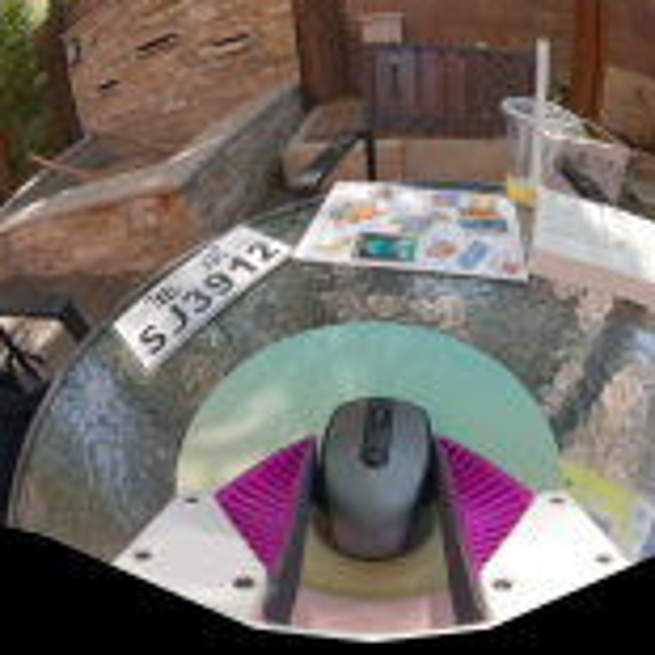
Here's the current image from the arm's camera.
[request] Which has the larger depth value, pixel <120, 162> or pixel <509, 10>?
[reply] pixel <120, 162>
[request] Pixel <504, 450> — depth in m? Leave out the unit.
[reply] 0.19
[request] Pixel <145, 145> closer than pixel <310, 14>?
[reply] no
[request] In terms of distance to the camera, which is greater: pixel <555, 78> or pixel <378, 619>?
[reply] pixel <555, 78>
[request] Between pixel <555, 78> and pixel <310, 14>, what's the distance in m? Leave out the unit.
[reply] 2.09
[request] Find the real distance, not the image one, between pixel <509, 10> and pixel <504, 450>. (Unit: m) Leave out the unit.
[reply] 3.30
